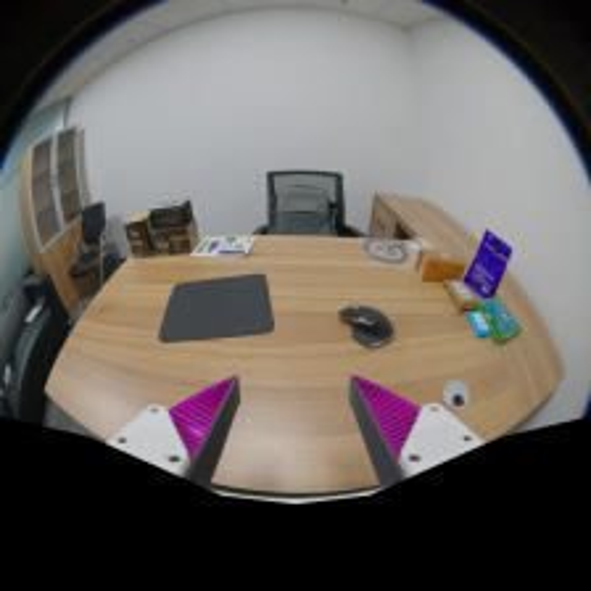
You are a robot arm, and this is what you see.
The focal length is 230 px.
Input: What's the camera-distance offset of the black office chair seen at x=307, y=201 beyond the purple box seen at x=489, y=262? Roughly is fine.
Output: 593 mm farther.
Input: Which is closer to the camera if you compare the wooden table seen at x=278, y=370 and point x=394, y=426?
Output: Point x=394, y=426, it seems.
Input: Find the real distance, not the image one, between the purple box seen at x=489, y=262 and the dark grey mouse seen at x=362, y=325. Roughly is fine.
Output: That's roughly 485 mm.
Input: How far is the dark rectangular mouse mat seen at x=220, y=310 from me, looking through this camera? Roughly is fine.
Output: Roughly 502 mm from the viewpoint.
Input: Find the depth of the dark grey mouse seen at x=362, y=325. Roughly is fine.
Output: I'd say 447 mm.
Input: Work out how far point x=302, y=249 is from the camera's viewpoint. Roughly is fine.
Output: It's 728 mm away.
